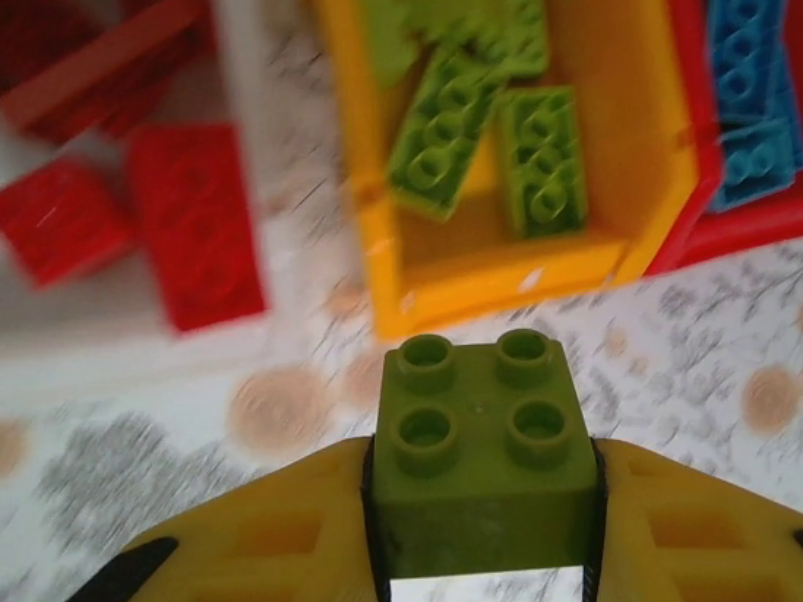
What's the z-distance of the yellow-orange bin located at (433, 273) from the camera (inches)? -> approximately 8.6 inches
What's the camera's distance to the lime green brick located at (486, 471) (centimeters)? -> approximately 7.8 centimeters
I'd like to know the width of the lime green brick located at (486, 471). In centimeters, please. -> approximately 3.1 centimeters
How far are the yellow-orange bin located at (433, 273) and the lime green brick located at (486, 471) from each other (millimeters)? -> approximately 144 millimeters
